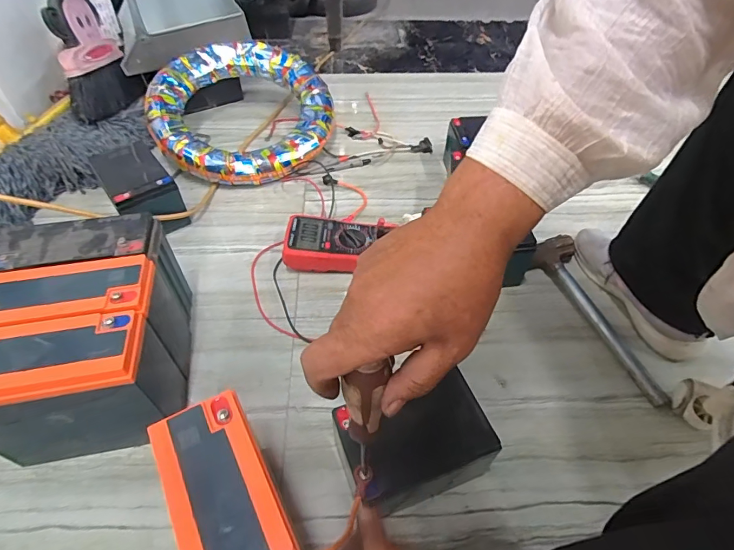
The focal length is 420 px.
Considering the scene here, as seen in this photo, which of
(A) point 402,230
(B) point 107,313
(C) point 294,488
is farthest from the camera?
(C) point 294,488

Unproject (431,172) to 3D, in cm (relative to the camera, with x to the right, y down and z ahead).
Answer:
(13.7, -21.8, 90.8)

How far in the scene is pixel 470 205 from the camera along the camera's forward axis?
23.5 cm

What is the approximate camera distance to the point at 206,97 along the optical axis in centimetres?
108.1

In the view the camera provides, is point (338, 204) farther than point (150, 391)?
Yes

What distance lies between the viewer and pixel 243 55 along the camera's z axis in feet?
3.223

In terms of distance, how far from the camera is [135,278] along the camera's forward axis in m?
0.485

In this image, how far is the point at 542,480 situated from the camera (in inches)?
20.31

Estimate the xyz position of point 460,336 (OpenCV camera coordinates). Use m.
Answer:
(0.052, 0.035, 0.237)

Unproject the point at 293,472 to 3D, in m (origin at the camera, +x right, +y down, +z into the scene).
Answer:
(-0.090, 0.241, 0.518)

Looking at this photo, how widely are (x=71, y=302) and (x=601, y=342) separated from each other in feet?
2.309

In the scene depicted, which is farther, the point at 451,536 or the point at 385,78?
the point at 385,78

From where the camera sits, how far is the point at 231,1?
117.5cm

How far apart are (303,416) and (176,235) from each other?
43.6 cm

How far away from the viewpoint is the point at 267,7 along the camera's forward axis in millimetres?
1420

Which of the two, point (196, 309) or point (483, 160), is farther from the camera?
point (196, 309)

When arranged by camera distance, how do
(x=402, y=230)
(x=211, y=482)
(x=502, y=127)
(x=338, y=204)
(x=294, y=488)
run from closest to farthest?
1. (x=502, y=127)
2. (x=402, y=230)
3. (x=211, y=482)
4. (x=294, y=488)
5. (x=338, y=204)

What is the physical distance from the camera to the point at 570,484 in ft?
1.691

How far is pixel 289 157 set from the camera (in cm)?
87.0

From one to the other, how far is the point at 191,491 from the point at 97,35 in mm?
1051

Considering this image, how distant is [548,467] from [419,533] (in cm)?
17.9

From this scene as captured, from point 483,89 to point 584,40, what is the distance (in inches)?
40.08

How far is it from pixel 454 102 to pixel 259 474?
1.033 m
